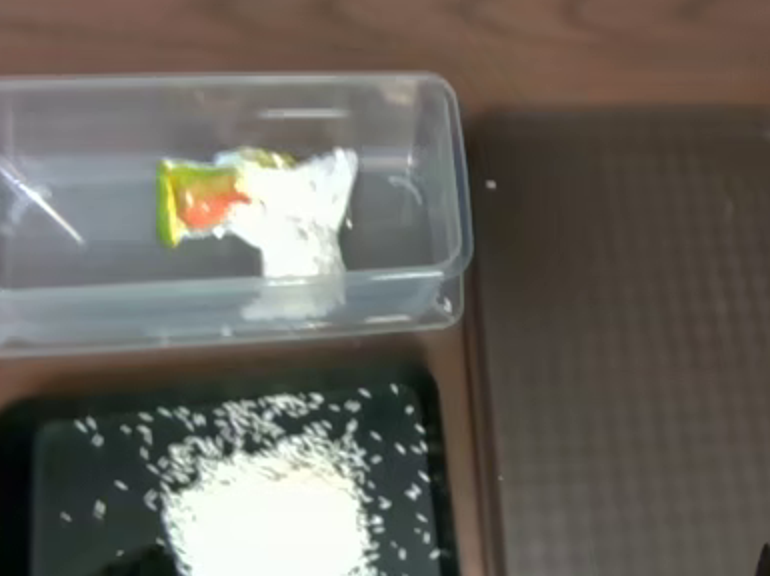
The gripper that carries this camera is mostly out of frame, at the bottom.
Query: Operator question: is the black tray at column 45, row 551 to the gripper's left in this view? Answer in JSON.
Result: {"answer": true}
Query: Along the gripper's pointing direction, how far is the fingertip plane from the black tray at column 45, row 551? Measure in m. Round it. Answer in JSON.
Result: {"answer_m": 0.23}
